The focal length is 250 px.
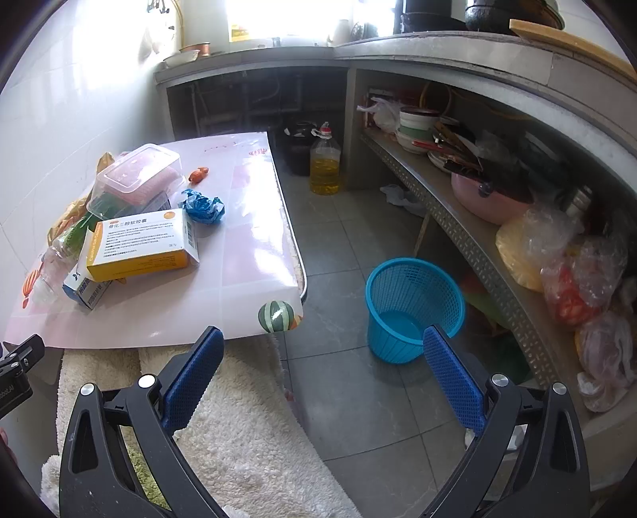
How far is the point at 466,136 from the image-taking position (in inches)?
33.64

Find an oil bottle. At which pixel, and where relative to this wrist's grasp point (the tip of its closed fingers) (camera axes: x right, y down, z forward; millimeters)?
[325,163], offset (0, -513, 1008)

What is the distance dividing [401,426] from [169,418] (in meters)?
0.62

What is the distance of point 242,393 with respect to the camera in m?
0.18

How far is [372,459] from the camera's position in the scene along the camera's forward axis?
1.424ft

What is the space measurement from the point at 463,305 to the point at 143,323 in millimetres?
599

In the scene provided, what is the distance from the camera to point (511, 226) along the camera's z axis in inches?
16.28

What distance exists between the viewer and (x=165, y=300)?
0.650 feet

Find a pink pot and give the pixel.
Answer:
(490,199)

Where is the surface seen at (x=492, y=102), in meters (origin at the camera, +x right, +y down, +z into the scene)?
(0.686, -0.649, 0.659)

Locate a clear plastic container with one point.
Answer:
[135,175]

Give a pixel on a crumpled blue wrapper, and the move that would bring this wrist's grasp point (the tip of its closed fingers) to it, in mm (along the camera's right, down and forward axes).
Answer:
(203, 205), offset (-141, -100, 123)

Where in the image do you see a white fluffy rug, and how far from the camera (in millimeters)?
[223, 438], 140 millimeters

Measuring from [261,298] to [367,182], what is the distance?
1168 mm

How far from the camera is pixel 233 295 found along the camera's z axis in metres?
0.21

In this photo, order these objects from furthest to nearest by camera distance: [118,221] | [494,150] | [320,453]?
[494,150] → [320,453] → [118,221]

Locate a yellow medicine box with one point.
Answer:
(147, 247)

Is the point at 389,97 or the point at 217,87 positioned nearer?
the point at 389,97

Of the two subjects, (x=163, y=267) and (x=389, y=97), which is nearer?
(x=163, y=267)

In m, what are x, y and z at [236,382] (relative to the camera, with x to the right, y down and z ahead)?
(-0.076, 0.105, 0.182)

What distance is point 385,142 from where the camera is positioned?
0.86 metres

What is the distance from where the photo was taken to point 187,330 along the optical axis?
0.18m

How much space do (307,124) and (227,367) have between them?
1.38 metres
